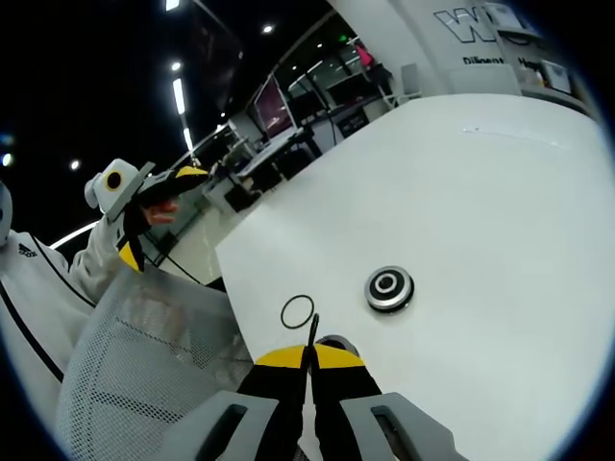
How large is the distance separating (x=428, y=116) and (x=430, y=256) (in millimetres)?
578

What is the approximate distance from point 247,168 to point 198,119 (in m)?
4.455

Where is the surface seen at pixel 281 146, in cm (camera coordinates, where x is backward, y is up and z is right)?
(-62.2, 33.0, -9.8)

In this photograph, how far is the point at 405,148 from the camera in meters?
0.373

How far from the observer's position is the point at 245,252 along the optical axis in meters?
0.405

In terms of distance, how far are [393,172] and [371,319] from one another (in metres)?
0.268

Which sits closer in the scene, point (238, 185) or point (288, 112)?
point (288, 112)

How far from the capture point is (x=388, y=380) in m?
0.116

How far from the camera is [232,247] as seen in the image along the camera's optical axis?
0.469 metres

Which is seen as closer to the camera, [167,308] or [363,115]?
[167,308]

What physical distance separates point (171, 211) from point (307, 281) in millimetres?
242

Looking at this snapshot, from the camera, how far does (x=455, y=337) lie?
0.360 feet

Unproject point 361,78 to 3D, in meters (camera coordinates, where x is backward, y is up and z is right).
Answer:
(-2.161, 2.443, 0.758)

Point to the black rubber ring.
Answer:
(313,327)

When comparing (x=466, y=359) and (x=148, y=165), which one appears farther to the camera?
(x=148, y=165)

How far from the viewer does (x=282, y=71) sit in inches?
120.73

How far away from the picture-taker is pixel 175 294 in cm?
25.8

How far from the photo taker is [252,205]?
3.668 m
